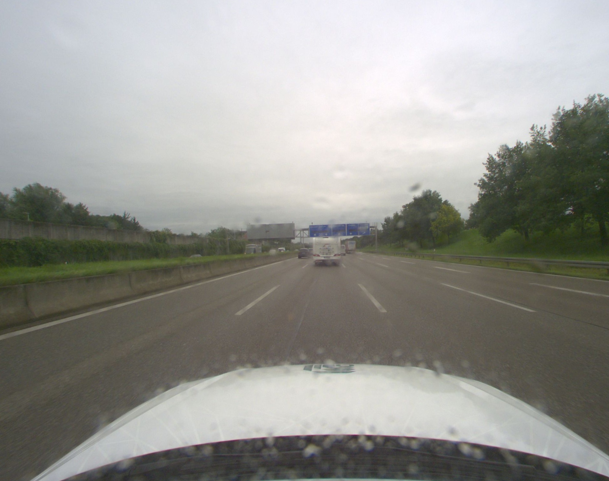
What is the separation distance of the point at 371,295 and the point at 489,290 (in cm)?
450

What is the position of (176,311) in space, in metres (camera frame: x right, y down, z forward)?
(-3.18, 1.76, 7.97)

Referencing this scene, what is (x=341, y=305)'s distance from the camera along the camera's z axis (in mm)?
8293

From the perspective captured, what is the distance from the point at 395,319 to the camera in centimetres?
640

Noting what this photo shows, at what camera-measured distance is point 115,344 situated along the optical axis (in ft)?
17.4

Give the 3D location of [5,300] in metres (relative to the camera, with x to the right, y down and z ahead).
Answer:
(-6.10, 1.22, 6.77)

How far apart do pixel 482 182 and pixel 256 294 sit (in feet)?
127

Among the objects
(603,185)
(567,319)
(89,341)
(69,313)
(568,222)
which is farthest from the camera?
(568,222)

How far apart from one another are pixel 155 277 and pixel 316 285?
625 cm

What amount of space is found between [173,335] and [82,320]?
2.85 metres

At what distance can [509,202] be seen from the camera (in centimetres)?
3477

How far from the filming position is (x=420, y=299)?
877 cm

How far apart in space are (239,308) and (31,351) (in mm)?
4030

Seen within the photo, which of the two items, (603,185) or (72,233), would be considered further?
(72,233)

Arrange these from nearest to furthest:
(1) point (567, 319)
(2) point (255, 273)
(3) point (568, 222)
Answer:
(1) point (567, 319) < (2) point (255, 273) < (3) point (568, 222)

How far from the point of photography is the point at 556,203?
996 inches

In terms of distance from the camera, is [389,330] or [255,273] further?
[255,273]

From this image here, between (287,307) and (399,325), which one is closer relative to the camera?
(399,325)

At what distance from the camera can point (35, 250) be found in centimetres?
3903

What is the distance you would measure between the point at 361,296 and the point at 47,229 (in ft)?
156

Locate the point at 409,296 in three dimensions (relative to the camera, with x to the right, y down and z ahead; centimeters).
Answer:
(330, 174, 939)

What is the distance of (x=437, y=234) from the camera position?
236 ft

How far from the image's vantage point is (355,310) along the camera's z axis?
7550 millimetres
